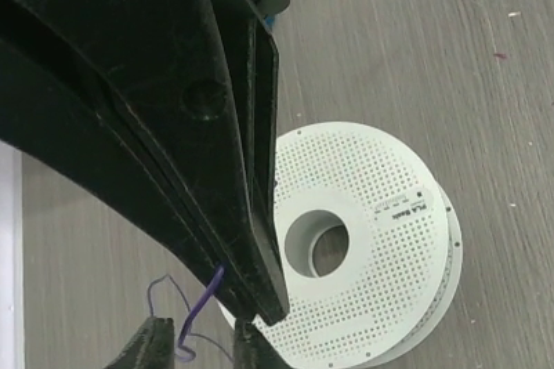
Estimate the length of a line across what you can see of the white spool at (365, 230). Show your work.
Real span: about 18.2 cm
Edge pixels: (349, 368), (378, 130)
Apparent span = sqrt((378 - 349)^2 + (368 - 130)^2) = 240 px
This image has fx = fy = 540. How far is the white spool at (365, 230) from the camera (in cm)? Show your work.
Depth = focal length * real span / apparent span = 540 * 18.2 / 240 = 41.0 cm
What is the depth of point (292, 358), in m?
0.428
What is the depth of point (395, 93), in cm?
48.1
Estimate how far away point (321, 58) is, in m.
0.526
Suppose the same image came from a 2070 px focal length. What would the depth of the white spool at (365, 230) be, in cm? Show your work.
Depth = focal length * real span / apparent span = 2070 * 18.2 / 240 = 157.0 cm
